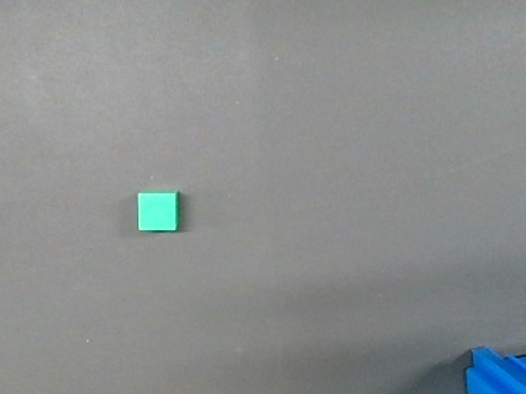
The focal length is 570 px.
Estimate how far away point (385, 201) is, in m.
0.568
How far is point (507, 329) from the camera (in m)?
0.596
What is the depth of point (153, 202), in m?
0.539
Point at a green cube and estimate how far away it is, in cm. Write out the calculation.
Position in the image: (156, 204)
Edge pixels: (139, 211), (179, 211)
Size in pixels = 179 - 139 = 40 px
Physical size: about 3.8 cm
Distance from the camera = focal length * physical size / size in pixels = 570 * 3.8 / 40 = 54.1 cm
